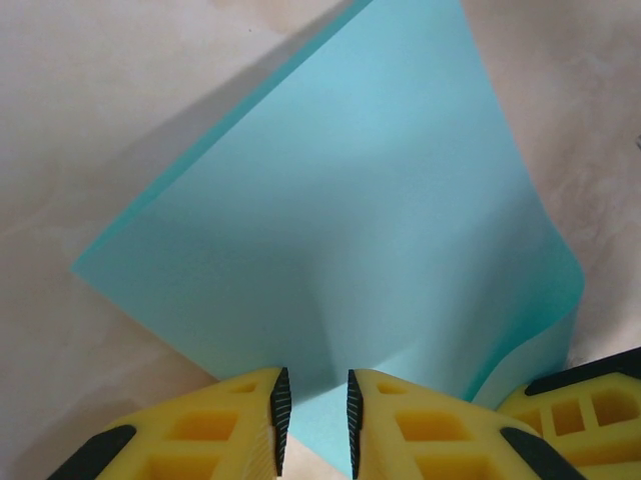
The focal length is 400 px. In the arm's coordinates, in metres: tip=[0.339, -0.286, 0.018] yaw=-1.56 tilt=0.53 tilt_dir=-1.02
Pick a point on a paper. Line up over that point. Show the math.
Paper: pixel (355, 224)
Where the gripper would land: (310, 379)
Gap right in the picture ≈ 0.011 m
Gap up in the picture ≈ 0.038 m
Picture right, in the arm's axes = (cos(yaw), sin(yaw)) = (cos(-1.56), sin(-1.56)) = (0.011, -1.000)
Picture up, in the arm's axes = (-sin(yaw), cos(yaw)) = (1.000, 0.011)
Move = gap right × picture right + gap up × picture up = 0.011 × (0.011, -1.000) + 0.038 × (1.000, 0.011) = (0.038, -0.011) m
Target = tip + move = (0.339, -0.286) + (0.038, -0.011) = (0.377, -0.297) m
Length of the move = √(0.038² + (-0.011)²) = 0.040 m
Lined up before the move (within 0.02 m)? 0.040 ≥ 0.02, so no
